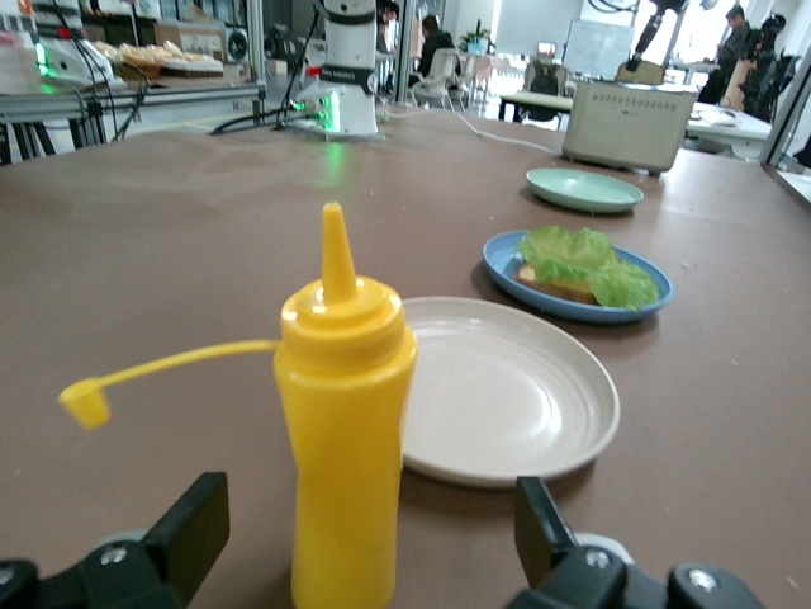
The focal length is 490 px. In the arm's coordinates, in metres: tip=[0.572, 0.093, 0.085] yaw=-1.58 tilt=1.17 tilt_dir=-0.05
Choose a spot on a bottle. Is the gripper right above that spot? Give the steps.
Bottle: pixel (345, 418)
Spot straight below the gripper: (376, 485)
Offset right in the image: about -0.011 m
Offset up in the image: about -0.006 m (measured parallel to the ground, though from here the point appears above the landing spot)
Image right, in the arm's axes = (cos(yaw), sin(yaw)) = (cos(-1.58), sin(-1.58)) = (-0.009, -1.000)
Image up, in the arm's axes = (-sin(yaw), cos(yaw)) = (1.000, -0.009)
Move = offset right * image right + offset up * image up = -0.011 * (-0.009, -1.000) + (-0.006) * (1.000, -0.009) = (-0.006, 0.011) m
New position = tip + move = (0.572, 0.093) + (-0.006, 0.011) = (0.566, 0.104) m
Distance to move = sqrt((-0.006)^2 + 0.011^2) = 0.013 m
Lined up (within 0.02 m)? 0.013 < 0.02, so yes
